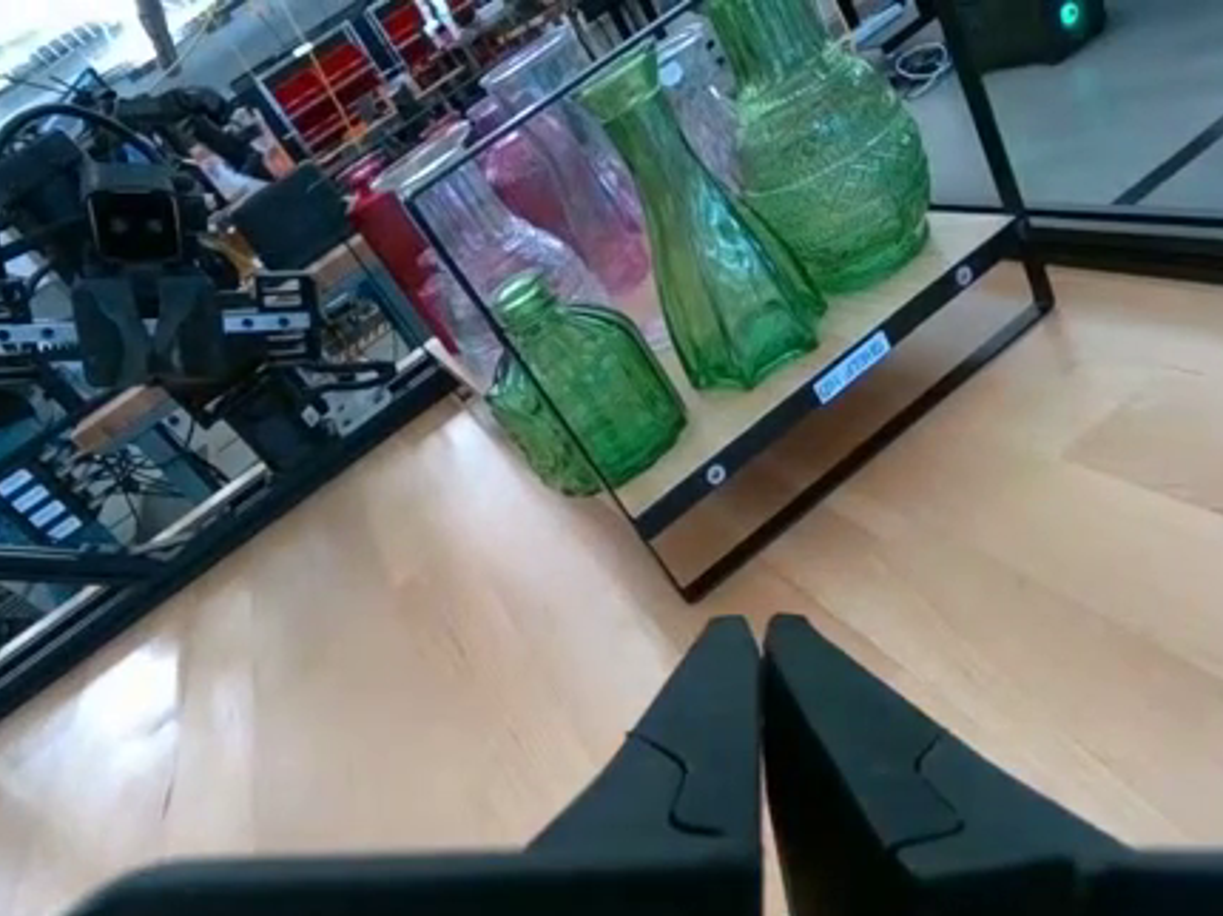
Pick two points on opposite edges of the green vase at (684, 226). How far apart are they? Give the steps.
Actual size ~ 12.7 cm
Opposite edges: (591, 79), (774, 368)
Apparent size = sqrt((774 - 591)**2 + (368 - 79)**2) = 342 px
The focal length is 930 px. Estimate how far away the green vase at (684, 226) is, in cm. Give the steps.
Depth = focal length * actual size / apparent size = 930 * 12.7 / 342 = 34.5 cm
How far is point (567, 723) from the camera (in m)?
0.334
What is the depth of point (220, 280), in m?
0.540
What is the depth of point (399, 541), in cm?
54.7
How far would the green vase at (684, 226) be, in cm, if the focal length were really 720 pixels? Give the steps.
Depth = focal length * actual size / apparent size = 720 * 12.7 / 342 = 26.7 cm
